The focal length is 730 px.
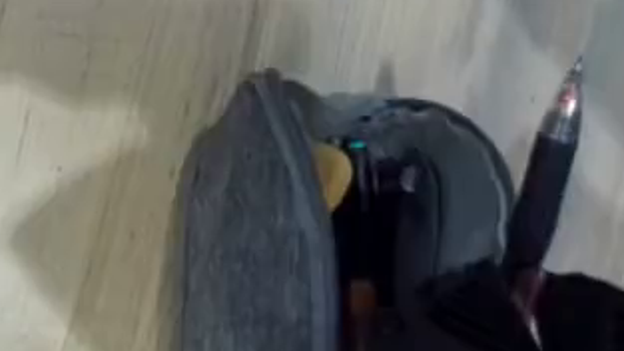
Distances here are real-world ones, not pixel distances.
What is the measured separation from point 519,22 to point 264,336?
188 millimetres

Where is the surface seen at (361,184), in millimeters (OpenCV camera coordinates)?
(19, 4, 268)

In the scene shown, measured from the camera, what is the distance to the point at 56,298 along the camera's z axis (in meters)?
0.271

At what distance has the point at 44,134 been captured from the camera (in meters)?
0.270

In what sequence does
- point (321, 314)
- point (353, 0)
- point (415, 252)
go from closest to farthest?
1. point (321, 314)
2. point (415, 252)
3. point (353, 0)

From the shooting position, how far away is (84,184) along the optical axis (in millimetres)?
273

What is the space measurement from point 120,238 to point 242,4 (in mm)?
101

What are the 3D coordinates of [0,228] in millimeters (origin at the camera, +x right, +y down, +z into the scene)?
(-111, 19, 266)

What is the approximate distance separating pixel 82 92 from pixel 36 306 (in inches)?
3.15

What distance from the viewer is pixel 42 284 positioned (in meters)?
0.270

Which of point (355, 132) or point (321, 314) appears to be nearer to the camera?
point (321, 314)

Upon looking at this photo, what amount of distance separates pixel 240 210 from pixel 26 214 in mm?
90

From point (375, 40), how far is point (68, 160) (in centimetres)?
13.0

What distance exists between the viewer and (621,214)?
33.7 cm

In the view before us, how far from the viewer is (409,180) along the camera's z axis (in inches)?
10.44

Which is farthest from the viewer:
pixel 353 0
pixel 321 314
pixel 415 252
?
pixel 353 0

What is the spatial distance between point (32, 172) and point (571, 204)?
229 millimetres

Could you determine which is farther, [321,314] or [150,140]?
[150,140]

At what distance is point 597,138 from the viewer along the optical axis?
1.093 ft

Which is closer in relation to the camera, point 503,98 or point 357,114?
point 357,114

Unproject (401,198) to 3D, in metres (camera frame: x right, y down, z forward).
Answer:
(0.034, 0.009, 0.269)

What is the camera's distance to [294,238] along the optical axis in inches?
8.41

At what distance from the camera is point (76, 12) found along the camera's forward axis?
0.895ft
